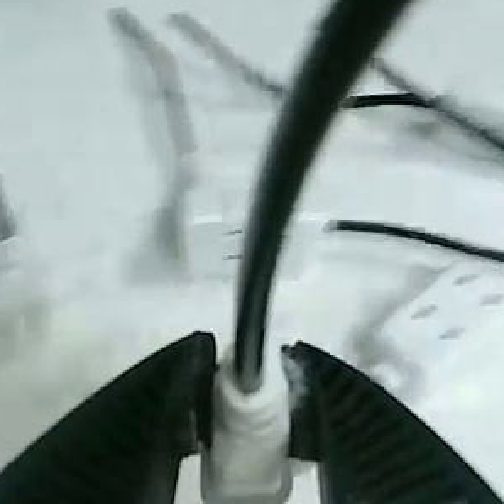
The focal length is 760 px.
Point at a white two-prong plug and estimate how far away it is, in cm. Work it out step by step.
Position in the image: (246, 440)
Endpoints: (212, 437), (288, 437)
Size in the image = 288 − 212 = 76 px
Physical size ≈ 1.2 cm
Distance = focal length × physical size ÷ size in the image = 760 × 1.2 ÷ 76 = 12.0 cm
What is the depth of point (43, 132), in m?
0.355
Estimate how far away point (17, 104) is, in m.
0.367
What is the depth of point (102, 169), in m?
0.340
